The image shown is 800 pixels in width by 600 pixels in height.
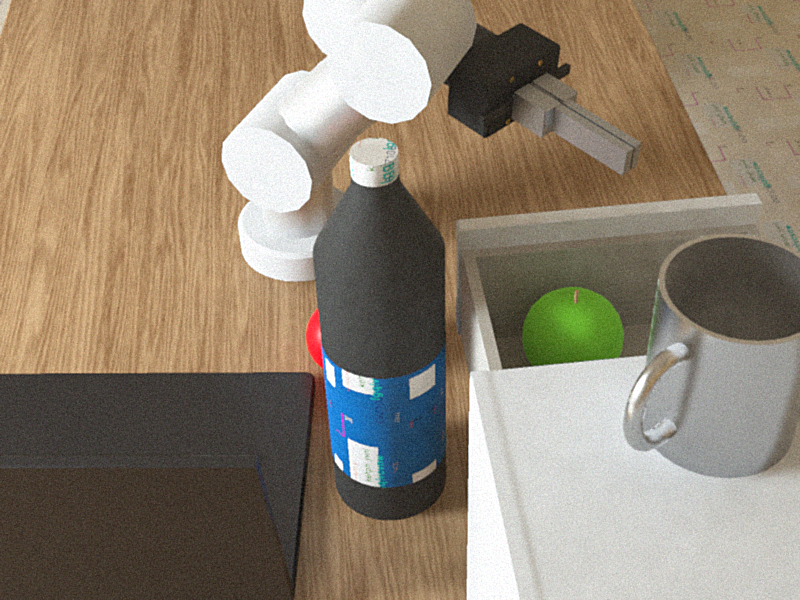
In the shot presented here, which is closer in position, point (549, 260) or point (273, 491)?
point (549, 260)

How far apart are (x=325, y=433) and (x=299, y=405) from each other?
32mm

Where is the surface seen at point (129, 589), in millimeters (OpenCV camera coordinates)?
(-189, 203, 853)

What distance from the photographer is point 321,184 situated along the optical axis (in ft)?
3.62

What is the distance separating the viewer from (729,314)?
679 millimetres

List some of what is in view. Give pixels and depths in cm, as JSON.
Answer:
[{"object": "bottle", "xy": [383, 340], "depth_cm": 80.1}]

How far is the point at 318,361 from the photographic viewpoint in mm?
1018

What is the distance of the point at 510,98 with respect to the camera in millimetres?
1003

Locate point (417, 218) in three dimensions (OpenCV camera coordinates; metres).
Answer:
(0.011, -0.052, 0.778)

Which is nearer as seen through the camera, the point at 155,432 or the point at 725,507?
the point at 725,507

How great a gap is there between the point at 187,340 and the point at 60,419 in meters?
0.14

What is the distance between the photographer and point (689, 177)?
1.24 m

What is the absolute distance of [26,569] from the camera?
82.7 centimetres

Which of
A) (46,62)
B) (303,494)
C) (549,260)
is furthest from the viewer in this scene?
(46,62)

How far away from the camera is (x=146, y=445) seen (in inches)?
38.45

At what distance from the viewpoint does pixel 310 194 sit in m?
1.06

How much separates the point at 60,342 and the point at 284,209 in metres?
0.23

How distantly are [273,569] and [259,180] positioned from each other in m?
0.39
